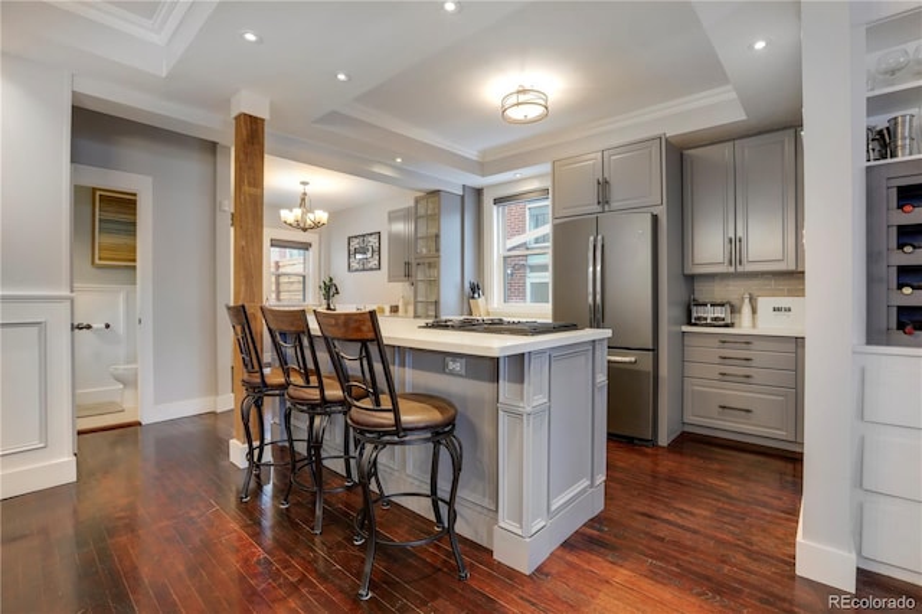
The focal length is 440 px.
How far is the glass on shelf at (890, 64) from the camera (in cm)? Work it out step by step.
Endpoints: (877, 73), (908, 51)
Physical span ≈ 16.9 cm
Apparent span = sqrt((908 - 877)^2 + (73 - 51)^2) = 38 px
Depth = focal length * physical span / apparent span = 440 * 16.9 / 38 = 195.7 cm
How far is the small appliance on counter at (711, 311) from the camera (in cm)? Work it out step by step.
Endpoints: (689, 312), (732, 314)
Physical span ≈ 36.7 cm
Apparent span = sqrt((732 - 689)^2 + (314 - 312)^2) = 43 px
Depth = focal length * physical span / apparent span = 440 * 36.7 / 43 = 375.5 cm
